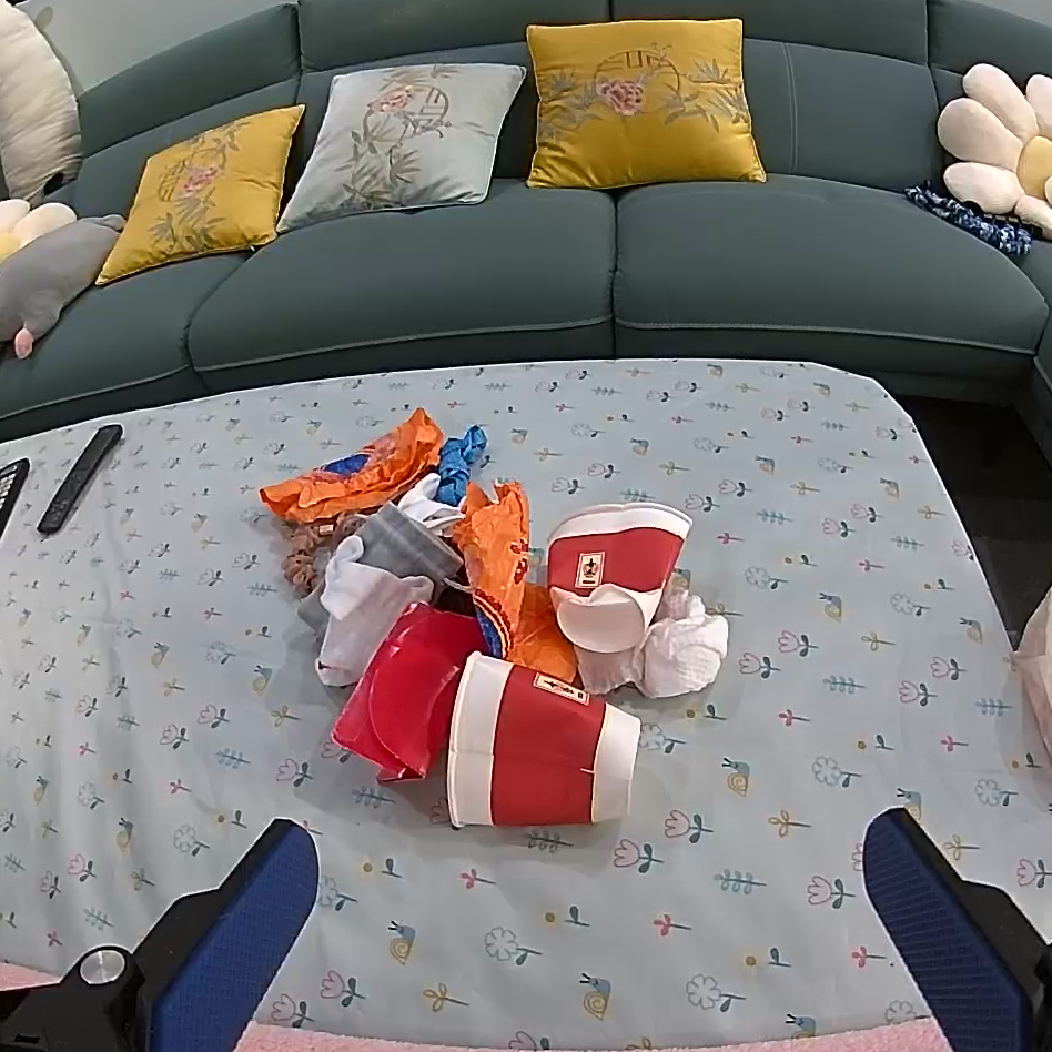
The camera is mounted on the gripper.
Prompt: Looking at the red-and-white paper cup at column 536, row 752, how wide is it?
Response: 3.4 inches

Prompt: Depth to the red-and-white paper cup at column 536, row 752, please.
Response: 12.3 inches

